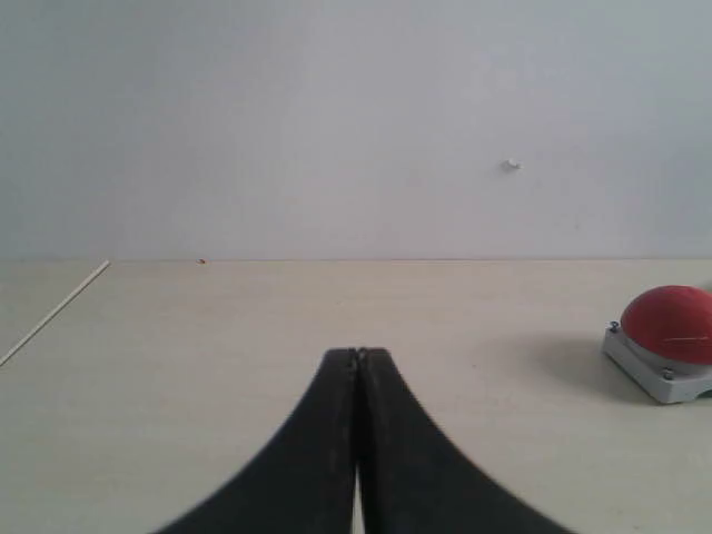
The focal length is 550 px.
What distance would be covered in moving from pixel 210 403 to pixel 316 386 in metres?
0.40

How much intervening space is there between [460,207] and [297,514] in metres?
0.63

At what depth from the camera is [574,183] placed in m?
0.65

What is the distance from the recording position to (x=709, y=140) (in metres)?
0.62

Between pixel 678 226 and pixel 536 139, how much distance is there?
0.692 feet

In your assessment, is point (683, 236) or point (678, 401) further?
point (683, 236)

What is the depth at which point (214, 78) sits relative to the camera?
616mm

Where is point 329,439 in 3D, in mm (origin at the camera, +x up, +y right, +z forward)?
(-29, -4, 80)

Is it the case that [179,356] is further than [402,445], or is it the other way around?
[179,356]

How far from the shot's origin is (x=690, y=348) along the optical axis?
0.42 metres

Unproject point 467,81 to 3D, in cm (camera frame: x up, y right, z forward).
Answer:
(17.7, 12.5, 60.5)

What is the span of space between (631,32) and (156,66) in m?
0.51

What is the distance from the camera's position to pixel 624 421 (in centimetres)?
42.3

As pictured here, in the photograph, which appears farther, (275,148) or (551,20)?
(275,148)

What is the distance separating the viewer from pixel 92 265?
0.72 meters

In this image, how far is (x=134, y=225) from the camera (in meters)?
0.70

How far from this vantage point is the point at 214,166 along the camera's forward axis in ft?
2.17
